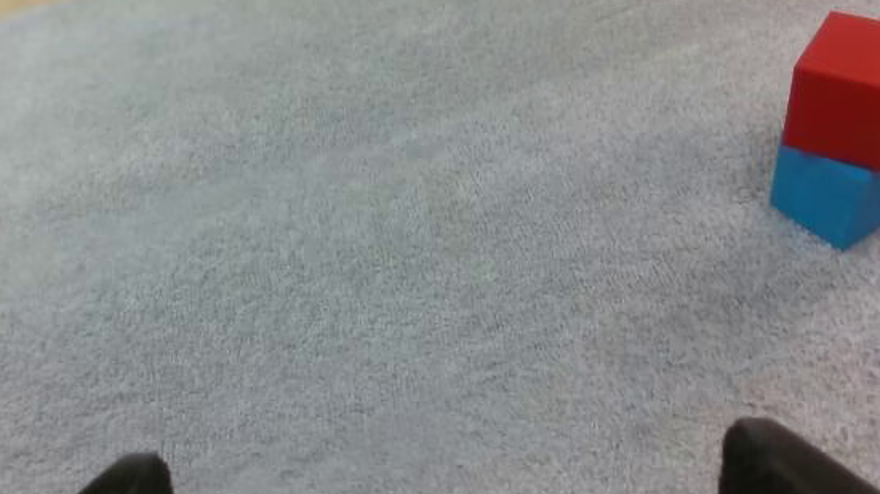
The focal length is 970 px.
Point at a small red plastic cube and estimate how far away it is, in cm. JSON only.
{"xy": [832, 123], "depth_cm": 33.4}
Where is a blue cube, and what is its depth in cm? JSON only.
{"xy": [828, 195], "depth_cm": 35.0}
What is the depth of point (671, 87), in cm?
43.1
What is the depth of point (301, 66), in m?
0.497
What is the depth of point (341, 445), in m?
0.343
